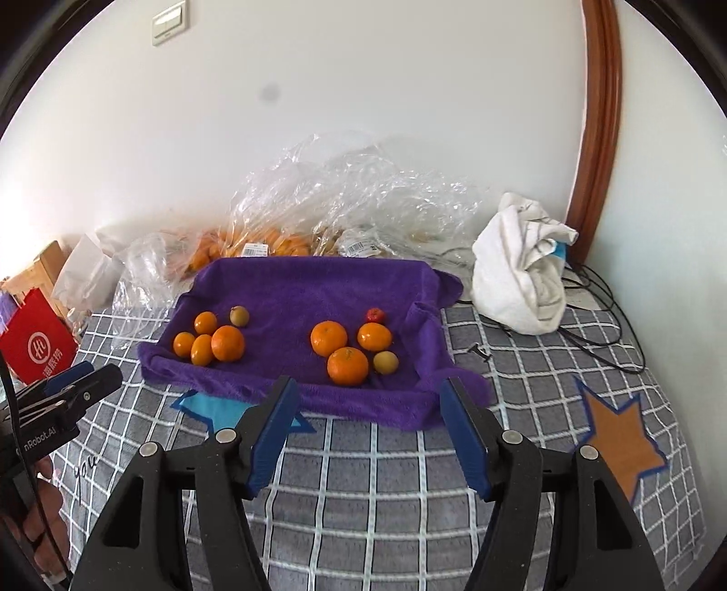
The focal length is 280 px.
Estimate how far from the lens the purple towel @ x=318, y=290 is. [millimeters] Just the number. 385
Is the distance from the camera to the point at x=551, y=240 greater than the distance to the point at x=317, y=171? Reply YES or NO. NO
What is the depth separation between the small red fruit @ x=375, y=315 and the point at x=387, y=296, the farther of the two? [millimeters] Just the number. 51
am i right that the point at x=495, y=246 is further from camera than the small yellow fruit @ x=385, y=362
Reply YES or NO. YES
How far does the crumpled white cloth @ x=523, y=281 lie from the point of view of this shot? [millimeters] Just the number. 290
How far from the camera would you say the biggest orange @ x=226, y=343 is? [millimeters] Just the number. 281
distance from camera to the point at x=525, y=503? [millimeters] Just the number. 46
